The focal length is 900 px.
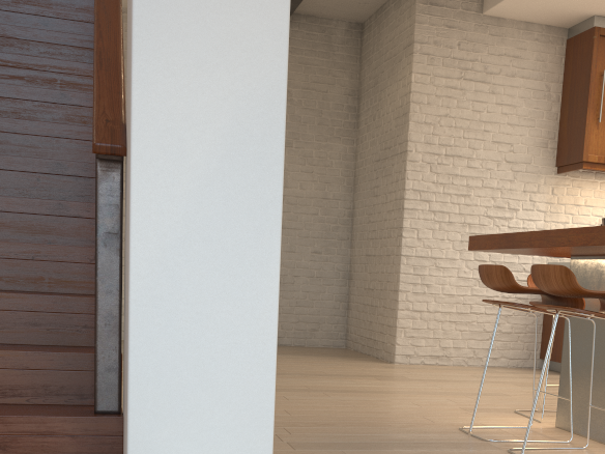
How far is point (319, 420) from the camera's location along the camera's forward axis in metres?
4.20

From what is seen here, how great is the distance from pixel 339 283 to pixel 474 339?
180cm

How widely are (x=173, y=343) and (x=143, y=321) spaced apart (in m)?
0.11

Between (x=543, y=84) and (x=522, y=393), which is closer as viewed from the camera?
(x=522, y=393)

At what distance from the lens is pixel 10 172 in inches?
167

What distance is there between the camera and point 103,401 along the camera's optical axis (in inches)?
123

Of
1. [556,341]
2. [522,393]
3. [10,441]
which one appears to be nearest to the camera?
[10,441]

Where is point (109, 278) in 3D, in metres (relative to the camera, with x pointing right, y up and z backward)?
(-0.64, -0.18, -3.14)

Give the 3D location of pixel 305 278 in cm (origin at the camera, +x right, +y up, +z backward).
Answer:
(2, -49, -885)

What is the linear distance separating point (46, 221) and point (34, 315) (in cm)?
62

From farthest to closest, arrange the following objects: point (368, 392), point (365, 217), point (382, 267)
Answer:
point (365, 217)
point (382, 267)
point (368, 392)

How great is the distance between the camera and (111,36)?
3.69m

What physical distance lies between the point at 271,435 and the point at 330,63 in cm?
653

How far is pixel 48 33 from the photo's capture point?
5292 mm

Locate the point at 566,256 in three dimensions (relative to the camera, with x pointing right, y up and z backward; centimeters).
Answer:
(132, -14, -454)

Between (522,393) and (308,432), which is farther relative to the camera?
(522,393)

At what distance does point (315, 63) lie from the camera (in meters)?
8.96

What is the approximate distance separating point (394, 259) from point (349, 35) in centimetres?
248

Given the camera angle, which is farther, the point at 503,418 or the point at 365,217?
the point at 365,217

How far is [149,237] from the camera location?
2.78 m

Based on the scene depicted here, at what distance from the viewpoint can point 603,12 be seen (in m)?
7.33

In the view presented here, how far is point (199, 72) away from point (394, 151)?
5105mm

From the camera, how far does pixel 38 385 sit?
3.26m
